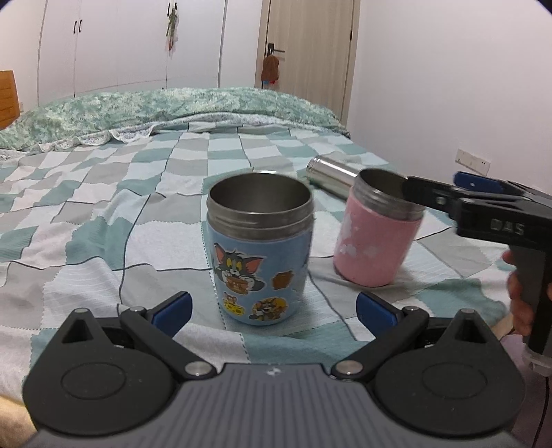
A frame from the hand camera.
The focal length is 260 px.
**Kindly provide the distance between the checked blanket at (103,241) and the blue cup at (260,251). Report lengths in millimetres. Just the number.**
230

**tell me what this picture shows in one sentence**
a blue cup with a cartoon cat and mouse on it and a pink cup stand on a checked bed cover, with black gripper parts at the bottom and right.

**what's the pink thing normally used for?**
it's normally used for holding drinks.

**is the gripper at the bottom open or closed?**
it's open, with its two black fingers apart.

**Estimate the distance from the camera to the checked blanket at (103,241). Report lengths in millimetres. Just the number.**
271

